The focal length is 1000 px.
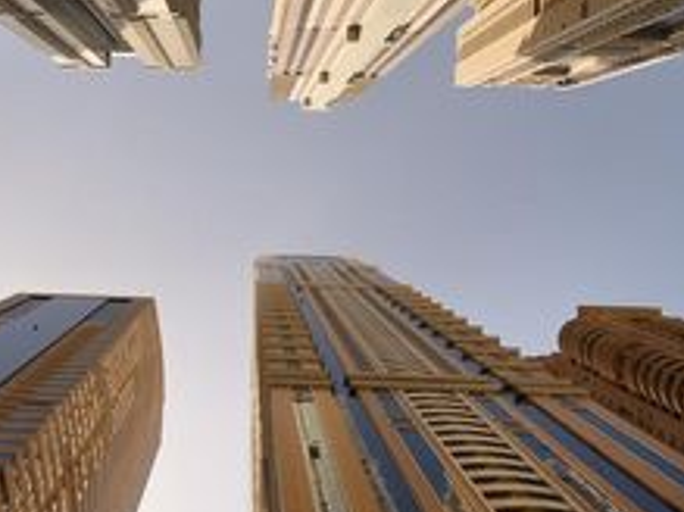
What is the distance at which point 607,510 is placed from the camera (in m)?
80.9

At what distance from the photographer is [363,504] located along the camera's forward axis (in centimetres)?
7414

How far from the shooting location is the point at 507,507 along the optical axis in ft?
249

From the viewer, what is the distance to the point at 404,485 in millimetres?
82045
